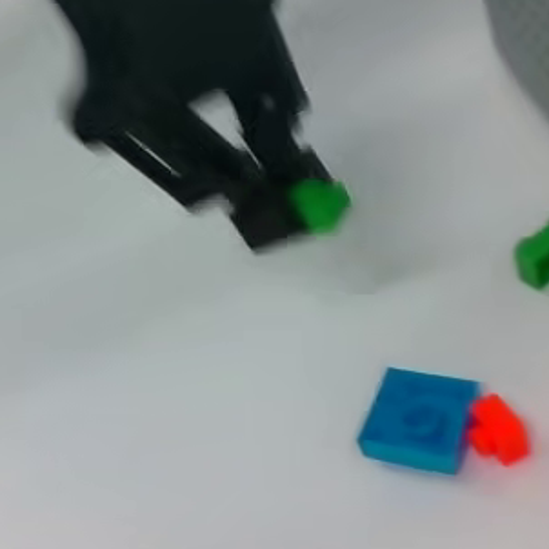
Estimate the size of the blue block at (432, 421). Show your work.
Real size ≈ 3.1 cm
Opposite edges: (371, 407), (467, 430)
Apparent size = sqrt((467 - 371)^2 + (430 - 407)^2) = 99 px
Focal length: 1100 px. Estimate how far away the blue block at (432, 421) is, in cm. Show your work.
Distance = focal length * real size / apparent size = 1100 * 3.1 / 99 = 34.4 cm
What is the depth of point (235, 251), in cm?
46.6
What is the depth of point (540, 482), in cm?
33.9
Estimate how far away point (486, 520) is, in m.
0.34
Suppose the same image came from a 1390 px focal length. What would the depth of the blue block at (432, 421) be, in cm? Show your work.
Distance = focal length * real size / apparent size = 1390 * 3.1 / 99 = 43.5 cm
